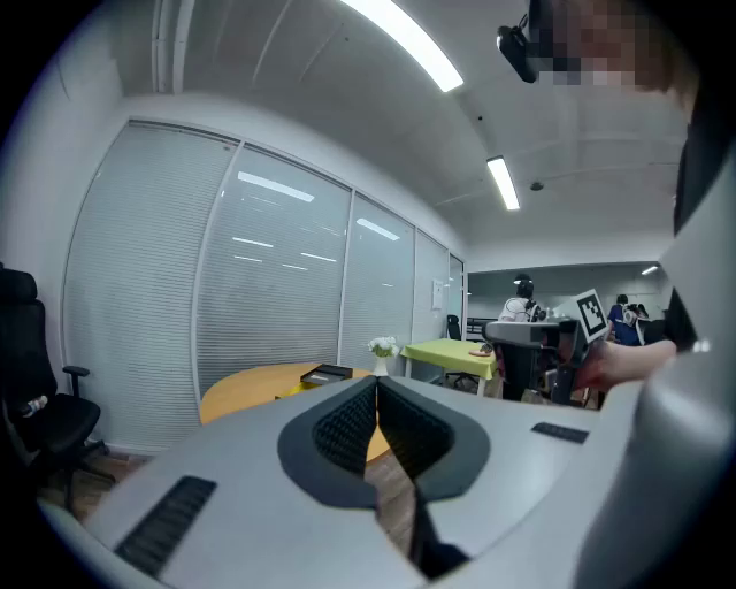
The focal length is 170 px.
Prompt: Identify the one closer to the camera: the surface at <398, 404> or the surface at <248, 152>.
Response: surface at <398, 404>

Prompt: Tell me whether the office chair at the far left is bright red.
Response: No, the office chair at the far left is black.

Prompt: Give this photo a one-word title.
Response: Office

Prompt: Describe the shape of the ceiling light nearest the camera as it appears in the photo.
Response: It is a long, narrow strip that looks curved.

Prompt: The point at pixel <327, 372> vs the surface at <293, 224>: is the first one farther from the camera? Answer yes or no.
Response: No

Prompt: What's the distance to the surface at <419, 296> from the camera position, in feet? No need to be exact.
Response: 8

